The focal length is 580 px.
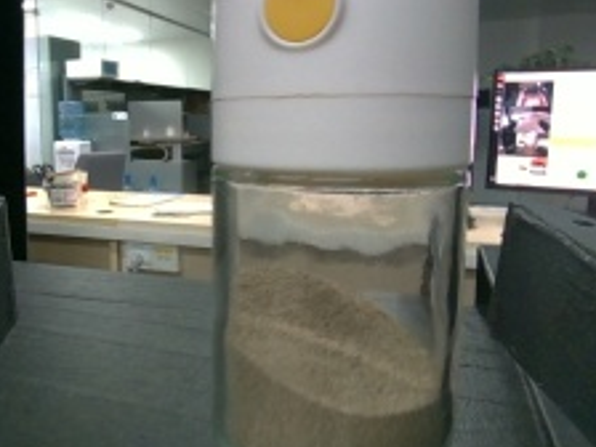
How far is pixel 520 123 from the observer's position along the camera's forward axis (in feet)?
5.498

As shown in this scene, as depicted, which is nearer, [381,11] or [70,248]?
[381,11]

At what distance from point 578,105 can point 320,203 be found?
1700mm

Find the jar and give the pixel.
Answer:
(344, 214)

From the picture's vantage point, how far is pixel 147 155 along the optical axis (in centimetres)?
570.5

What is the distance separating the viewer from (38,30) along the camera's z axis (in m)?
4.704

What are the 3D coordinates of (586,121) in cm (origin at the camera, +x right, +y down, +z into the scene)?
(73.2, -26.9, 162.5)

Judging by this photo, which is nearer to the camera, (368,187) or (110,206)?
(368,187)

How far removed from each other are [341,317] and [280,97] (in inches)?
1.76

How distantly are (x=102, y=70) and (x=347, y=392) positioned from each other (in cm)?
577.8

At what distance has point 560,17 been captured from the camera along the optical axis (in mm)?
5940

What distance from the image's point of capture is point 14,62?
1.161 m

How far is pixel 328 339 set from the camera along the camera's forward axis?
0.118m

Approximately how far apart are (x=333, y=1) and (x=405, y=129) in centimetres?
2.7

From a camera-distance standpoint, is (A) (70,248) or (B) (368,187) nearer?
(B) (368,187)

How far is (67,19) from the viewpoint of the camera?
495.5 centimetres

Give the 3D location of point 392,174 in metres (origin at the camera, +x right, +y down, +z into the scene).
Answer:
(0.017, -0.009, 0.113)

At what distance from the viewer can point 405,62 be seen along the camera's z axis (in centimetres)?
11.1
